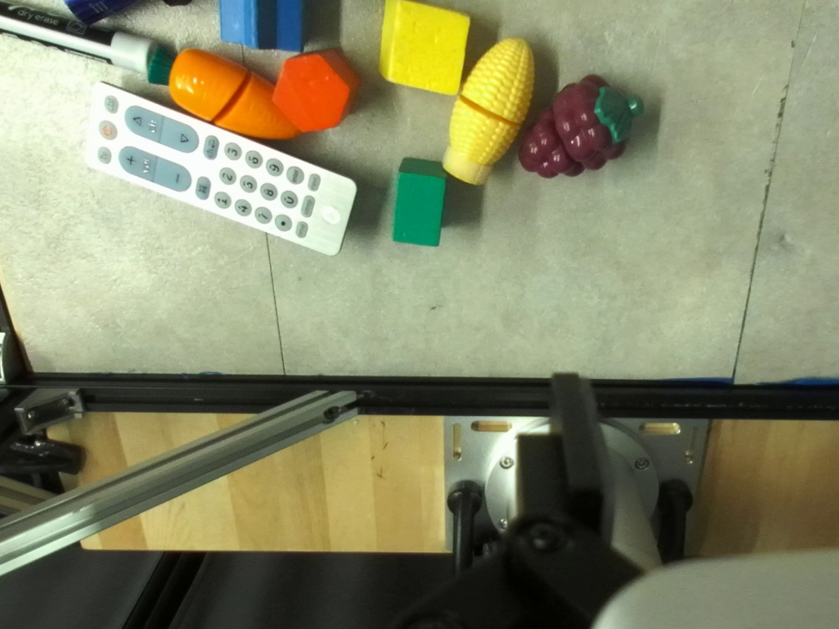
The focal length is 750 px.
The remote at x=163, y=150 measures 46 millimeters across.
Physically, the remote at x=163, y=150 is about 149 millimeters in length.
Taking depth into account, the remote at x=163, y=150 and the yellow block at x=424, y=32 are 161 millimeters apart.
